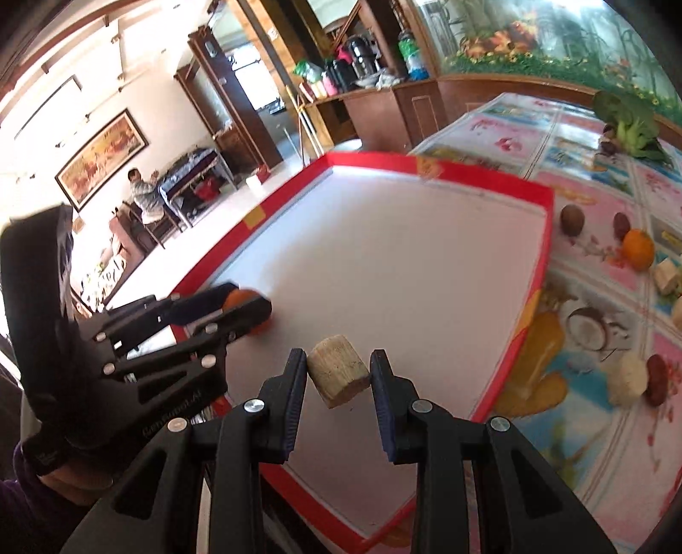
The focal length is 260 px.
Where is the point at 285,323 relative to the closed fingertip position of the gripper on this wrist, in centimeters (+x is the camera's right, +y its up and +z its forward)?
(-3.6, 1.3, 4.4)

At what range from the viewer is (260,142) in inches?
115.62

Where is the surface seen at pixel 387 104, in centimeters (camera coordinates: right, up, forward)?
(25.8, 96.1, 111.4)

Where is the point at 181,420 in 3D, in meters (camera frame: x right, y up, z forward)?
(-0.050, -0.042, 0.065)

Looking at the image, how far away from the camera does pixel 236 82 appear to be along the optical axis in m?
2.357

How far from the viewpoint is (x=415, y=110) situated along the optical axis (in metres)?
1.089

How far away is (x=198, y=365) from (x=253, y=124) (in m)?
3.576

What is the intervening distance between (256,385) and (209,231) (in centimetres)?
278.5

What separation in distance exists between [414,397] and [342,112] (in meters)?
2.123

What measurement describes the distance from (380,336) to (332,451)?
68 mm

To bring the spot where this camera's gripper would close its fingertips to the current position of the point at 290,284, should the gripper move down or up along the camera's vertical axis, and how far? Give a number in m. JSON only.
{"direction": "up", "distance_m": 0.040}

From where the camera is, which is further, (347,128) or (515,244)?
(347,128)

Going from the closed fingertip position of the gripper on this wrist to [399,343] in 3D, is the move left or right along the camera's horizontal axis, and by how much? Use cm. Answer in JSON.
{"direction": "right", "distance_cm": 3.2}

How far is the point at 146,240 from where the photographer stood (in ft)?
10.275

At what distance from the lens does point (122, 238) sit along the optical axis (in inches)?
112.22

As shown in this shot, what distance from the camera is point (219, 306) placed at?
0.162 metres

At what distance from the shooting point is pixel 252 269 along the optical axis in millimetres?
225

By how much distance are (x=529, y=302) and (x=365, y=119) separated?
1.560 metres

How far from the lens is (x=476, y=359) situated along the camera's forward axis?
115mm

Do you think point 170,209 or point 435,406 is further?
point 170,209

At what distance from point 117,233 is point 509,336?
14.261ft

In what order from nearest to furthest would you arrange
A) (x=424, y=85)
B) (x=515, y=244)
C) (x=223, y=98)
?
1. (x=515, y=244)
2. (x=424, y=85)
3. (x=223, y=98)

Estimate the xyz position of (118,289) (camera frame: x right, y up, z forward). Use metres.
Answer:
(-3.284, -0.022, 2.917)

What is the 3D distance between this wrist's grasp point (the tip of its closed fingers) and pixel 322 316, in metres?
0.042

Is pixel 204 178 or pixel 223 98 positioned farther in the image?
pixel 204 178

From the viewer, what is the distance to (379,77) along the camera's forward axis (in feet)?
3.381

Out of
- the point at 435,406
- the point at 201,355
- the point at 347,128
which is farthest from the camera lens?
the point at 347,128
